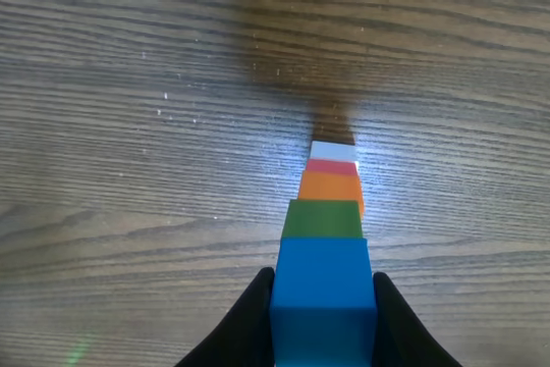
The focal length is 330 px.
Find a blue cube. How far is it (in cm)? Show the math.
Position in the image: (324, 309)
Opposite edges: (271, 302), (375, 302)
Apparent span = 375 − 271 = 104 px
Actual span ≈ 2.4 cm
Distance = focal length × actual span / apparent span = 330 × 2.4 / 104 = 7.6 cm
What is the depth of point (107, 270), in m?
0.241
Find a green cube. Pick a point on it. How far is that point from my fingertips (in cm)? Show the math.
Where the fingertips would meet: at (324, 286), depth ≈ 9.8 cm
Green cube: at (319, 218), depth ≈ 11.2 cm
Forward = object depth − fingertip depth = 11.2 − 9.8 = 1.4 cm
Right of the fingertips ≈ -0.2 cm
Down from the fingertips ≈ -1.8 cm
Distance = √(forward² + right² + down²) = √(1.4² + (-0.2)² + (-1.8)²) = 2.3 cm
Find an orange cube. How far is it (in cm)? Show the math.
Position in the image: (324, 187)
Opposite edges: (302, 179), (362, 196)
Apparent span = √((362 − 302)² + (196 − 179)²) = 62 px
Actual span ≈ 2.7 cm
Distance = focal length × actual span / apparent span = 330 × 2.7 / 62 = 14.4 cm
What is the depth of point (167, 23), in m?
0.171
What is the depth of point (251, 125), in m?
0.193
